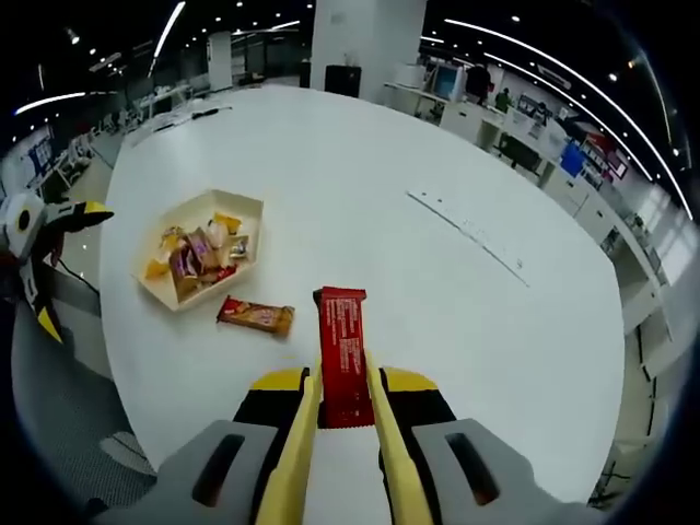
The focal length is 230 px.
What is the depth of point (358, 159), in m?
0.49
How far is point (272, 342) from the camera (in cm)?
22.8
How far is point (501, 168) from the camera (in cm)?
62.9
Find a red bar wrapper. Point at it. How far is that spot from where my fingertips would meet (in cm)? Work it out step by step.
Where the fingertips would meet: at (365, 361), depth ~ 12.8 cm
Red bar wrapper: at (346, 393), depth ~ 11.9 cm
Forward = object depth - fingertip depth = 11.9 - 12.8 = -0.9 cm
Right of the fingertips ~ -1.1 cm
Down from the fingertips ~ 1.7 cm
Straight-line distance = sqrt(forward**2 + right**2 + down**2) = sqrt((-0.9)**2 + (-1.1)**2 + 1.7**2) = 2.2 cm
